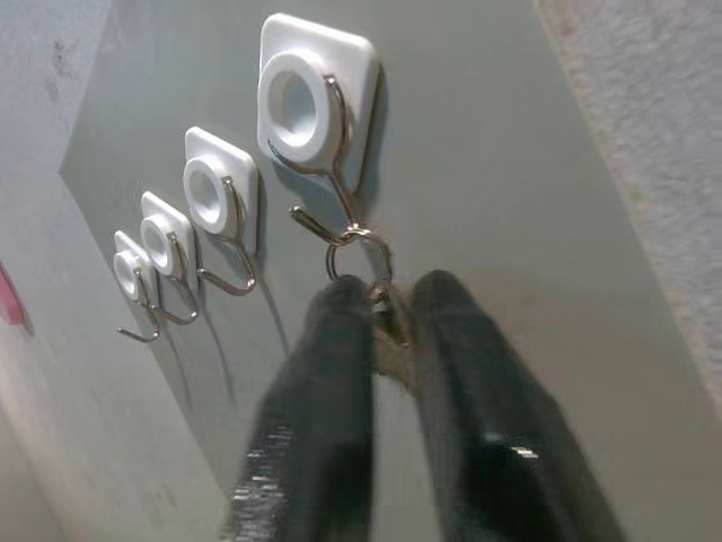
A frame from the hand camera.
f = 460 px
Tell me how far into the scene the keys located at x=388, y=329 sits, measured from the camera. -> About 12.3 cm
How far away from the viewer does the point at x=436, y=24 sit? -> About 9.4 cm
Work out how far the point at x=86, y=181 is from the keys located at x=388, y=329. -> About 25.3 cm
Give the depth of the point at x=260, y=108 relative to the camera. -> About 13.3 cm
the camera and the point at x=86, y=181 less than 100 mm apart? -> No
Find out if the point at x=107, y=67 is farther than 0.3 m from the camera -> No
